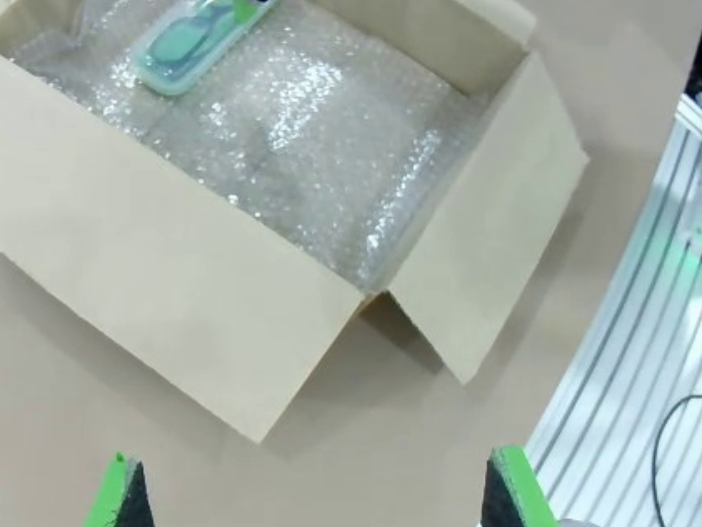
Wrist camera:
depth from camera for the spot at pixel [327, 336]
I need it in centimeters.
I'd estimate 37.9 centimeters.
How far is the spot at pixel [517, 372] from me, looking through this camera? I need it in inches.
About 19.2 inches from the camera.
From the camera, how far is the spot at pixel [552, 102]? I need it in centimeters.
The depth is 47.4 centimeters.
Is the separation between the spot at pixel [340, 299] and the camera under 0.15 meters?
No
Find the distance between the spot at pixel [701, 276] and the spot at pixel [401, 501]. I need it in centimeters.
Approximately 56.5 centimeters.
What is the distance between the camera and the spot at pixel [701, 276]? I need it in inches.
Roughly 29.2 inches.
